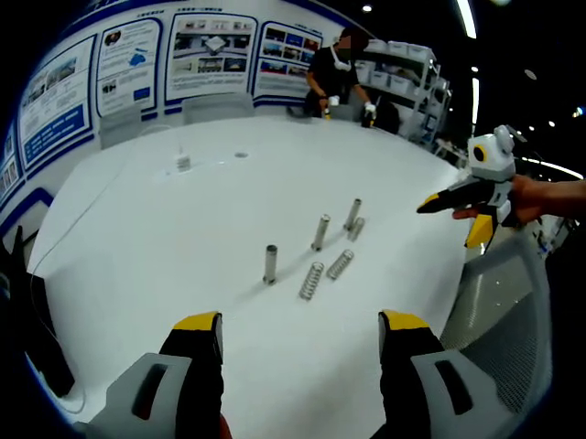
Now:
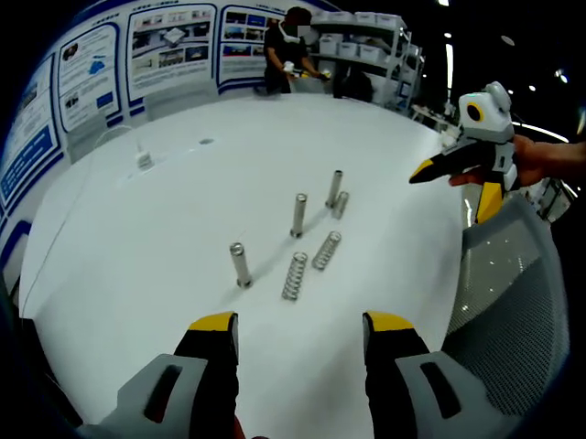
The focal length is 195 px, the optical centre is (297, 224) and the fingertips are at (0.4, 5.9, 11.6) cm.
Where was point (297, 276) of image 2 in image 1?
[313, 281]
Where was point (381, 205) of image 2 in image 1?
[392, 232]
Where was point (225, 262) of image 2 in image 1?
[255, 261]
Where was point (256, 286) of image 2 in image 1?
[278, 285]
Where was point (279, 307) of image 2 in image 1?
[296, 305]
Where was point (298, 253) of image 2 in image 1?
[316, 263]
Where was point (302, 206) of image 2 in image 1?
[325, 224]
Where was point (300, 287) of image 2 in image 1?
[315, 290]
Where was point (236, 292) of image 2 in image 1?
[261, 287]
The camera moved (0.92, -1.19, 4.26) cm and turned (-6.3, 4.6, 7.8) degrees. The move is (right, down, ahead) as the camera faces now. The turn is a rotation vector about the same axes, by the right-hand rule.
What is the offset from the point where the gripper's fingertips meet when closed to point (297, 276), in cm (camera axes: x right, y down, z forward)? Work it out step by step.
Match in image 1: (313, 281)
Lens distortion: small
Without the rotation = (313, 281) rotated by (6.3, -4.6, -7.8) degrees = (303, 257)
Shift in y = 257 - 276 = -19 px
Pixels from centre = 257 - 224 = 33 px
Depth = (focal length * move down - pixels from centre * move ahead) / shift = (195 * (-1.19) - 33 * 4.26) / (-19) = (-232.05 - 140.58) / (-19) = -372.63 / (-19) = 19.6 cm
Right of the camera: about 0.0 cm
Down from the camera: about 5.4 cm
Offset = (right, down, depth) - fingertips = (0.0, 5.4, 19.6) - (0.4, 5.9, 11.6) = (-0.4, -0.5, 8.0) cm
Between the fingers? no
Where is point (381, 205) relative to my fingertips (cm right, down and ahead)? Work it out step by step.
Match in image 1: (392, 232)
Lens distortion: small
Without the rotation = (392, 232) rotated by (6.3, -4.6, -7.8) degrees = (373, 199)
Shift in x = 373 - 381 = -8 px, too small to triangulate
Depth: about 30.6 cm
Right of the camera: about 14.2 cm
Down from the camera: about -3.2 cm
Offset = (right, down, depth) - fingertips = (14.2, -3.2, 30.6) - (0.4, 5.9, 11.6) = (13.8, -9.1, 19.0) cm
Between the fingers? no
